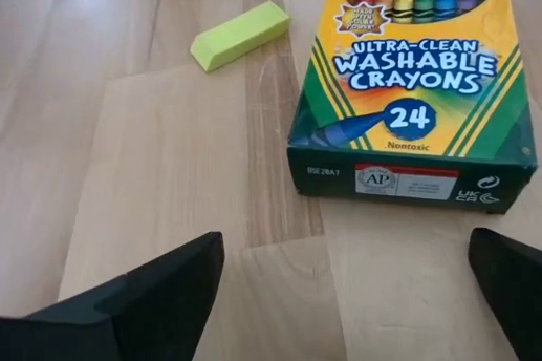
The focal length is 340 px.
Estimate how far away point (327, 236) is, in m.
0.119
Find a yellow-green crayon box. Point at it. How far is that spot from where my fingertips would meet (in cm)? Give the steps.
Where the fingertips would meet: pixel (347, 244), depth ≈ 10.9 cm
Yellow-green crayon box: pixel (411, 133), depth ≈ 10.1 cm
Ahead = object depth − fingertip depth = 10.1 − 10.9 = -0.8 cm
Right of the fingertips ≈ 1.8 cm
Down from the fingertips ≈ -3.4 cm
Distance = √(ahead² + right² + down²) = √((-0.8)² + 1.8² + (-3.4)²) = 3.9 cm
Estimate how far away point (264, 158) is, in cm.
13.7
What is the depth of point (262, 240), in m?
0.121
